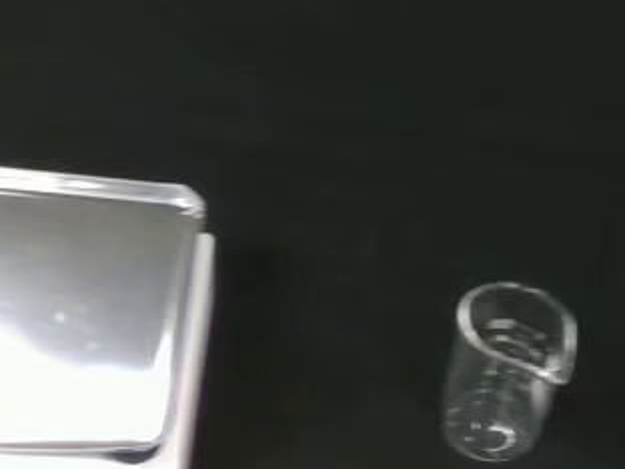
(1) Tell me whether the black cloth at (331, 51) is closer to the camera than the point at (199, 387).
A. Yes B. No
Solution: B
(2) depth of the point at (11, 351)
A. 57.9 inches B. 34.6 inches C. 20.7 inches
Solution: C
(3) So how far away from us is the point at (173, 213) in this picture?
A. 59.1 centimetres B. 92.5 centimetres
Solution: A
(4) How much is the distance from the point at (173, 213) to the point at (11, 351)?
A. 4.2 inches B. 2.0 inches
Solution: A
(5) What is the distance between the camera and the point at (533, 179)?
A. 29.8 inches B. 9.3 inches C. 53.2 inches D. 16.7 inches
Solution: A
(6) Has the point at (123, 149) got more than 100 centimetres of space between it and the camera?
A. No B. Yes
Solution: A
